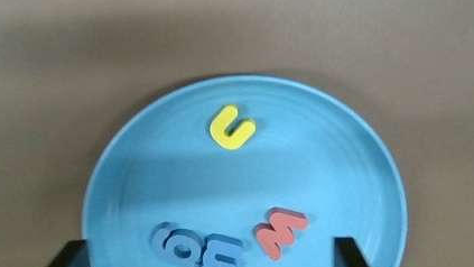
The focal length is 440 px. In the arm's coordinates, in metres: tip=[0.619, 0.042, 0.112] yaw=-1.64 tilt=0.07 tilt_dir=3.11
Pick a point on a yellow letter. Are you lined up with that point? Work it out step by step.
Yellow letter: at (220, 130)
Going straight down, the gripper lands at: (221, 152)
Error right in the picture ≈ 0.000 m
Error up in the picture ≈ 0.016 m
Picture right, in the arm's axes = (cos(yaw), sin(yaw)) = (cos(-1.64), sin(-1.64)) = (-0.069, -0.998)
Picture up, in the arm's axes = (-sin(yaw), cos(yaw)) = (0.998, -0.069)
Move = error right * picture right + error up * picture up = 0.000 * (-0.069, -0.998) + 0.016 * (0.998, -0.069) = (0.016, -0.001) m
Target = tip + move = (0.619, 0.042) + (0.016, -0.001) = (0.635, 0.041) m
Distance to move = sqrt(0.016^2 + (-0.001)^2) = 0.016 m
Lined up (within 0.02 m)? 0.016 < 0.02, so yes
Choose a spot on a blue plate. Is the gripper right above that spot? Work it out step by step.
Blue plate: at (340, 154)
Going straight down, the gripper lands at: (221, 152)
Error right in the picture ≈ 0.073 m
Error up in the picture ≈ -0.001 m
Picture right, in the arm's axes = (cos(yaw), sin(yaw)) = (cos(-1.64), sin(-1.64)) = (-0.069, -0.998)
Picture up, in the arm's axes = (-sin(yaw), cos(yaw)) = (0.998, -0.069)
Move = error right * picture right + error up * picture up = 0.073 * (-0.069, -0.998) + (-0.001) * (0.998, -0.069) = (-0.006, -0.073) m
Target = tip + move = (0.619, 0.042) + (-0.006, -0.073) = (0.613, -0.031) m
Distance to move = sqrt((-0.006)^2 + (-0.073)^2) = 0.073 m
Lined up (within 0.02 m)? 0.073 >= 0.02, so no
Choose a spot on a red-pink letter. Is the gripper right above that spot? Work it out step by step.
Red-pink letter: at (280, 231)
Going straight down, the gripper lands at: (221, 152)
Error right in the picture ≈ 0.038 m
Error up in the picture ≈ -0.053 m
Picture right, in the arm's axes = (cos(yaw), sin(yaw)) = (cos(-1.64), sin(-1.64)) = (-0.069, -0.998)
Picture up, in the arm's axes = (-sin(yaw), cos(yaw)) = (0.998, -0.069)
Move = error right * picture right + error up * picture up = 0.038 * (-0.069, -0.998) + (-0.053) * (0.998, -0.069) = (-0.056, -0.034) m
Target = tip + move = (0.619, 0.042) + (-0.056, -0.034) = (0.563, 0.008) m
Distance to move = sqrt((-0.056)^2 + (-0.034)^2) = 0.066 m
Lined up (within 0.02 m)? 0.066 >= 0.02, so no
